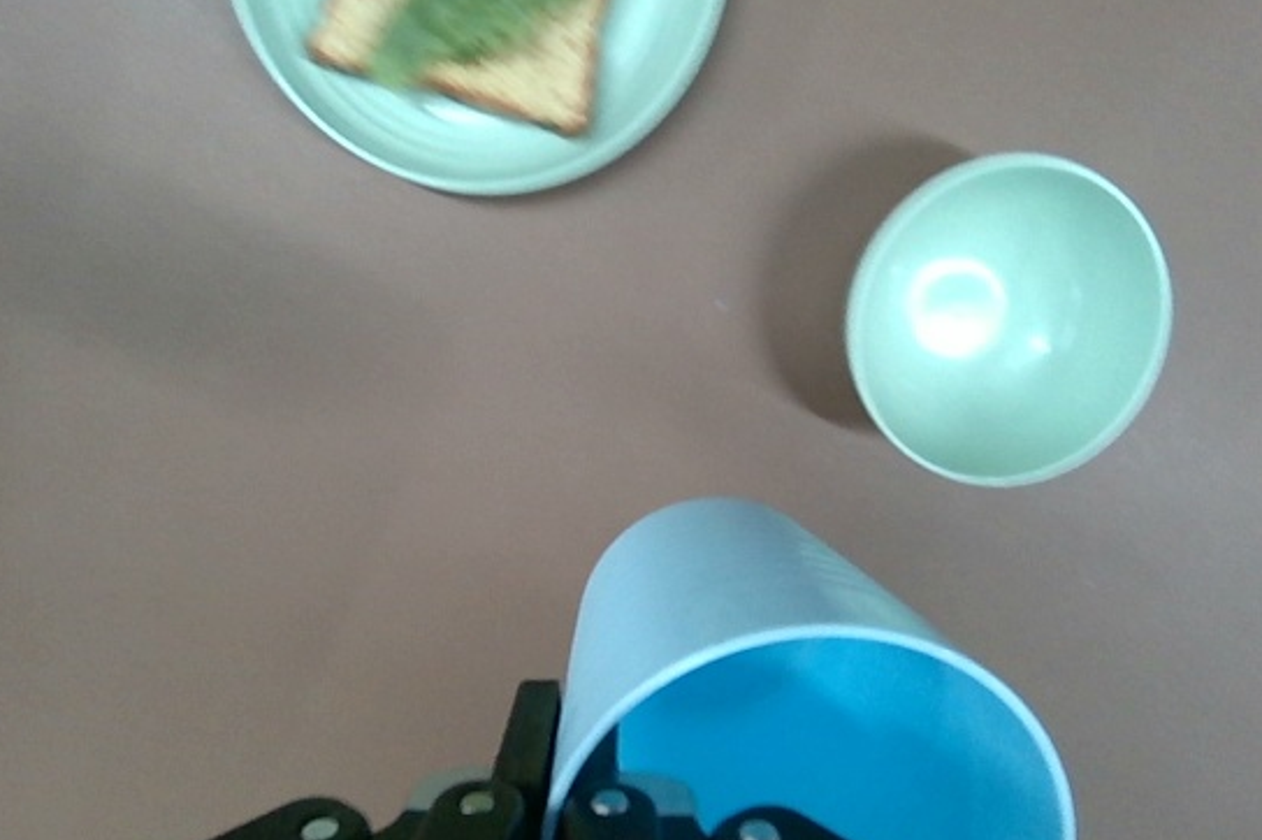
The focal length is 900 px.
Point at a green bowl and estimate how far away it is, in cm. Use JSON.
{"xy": [1010, 302], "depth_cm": 40.8}
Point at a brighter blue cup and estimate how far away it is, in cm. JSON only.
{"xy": [762, 674], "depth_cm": 20.7}
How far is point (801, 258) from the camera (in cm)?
41.1
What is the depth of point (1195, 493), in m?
0.449
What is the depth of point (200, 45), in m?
0.376
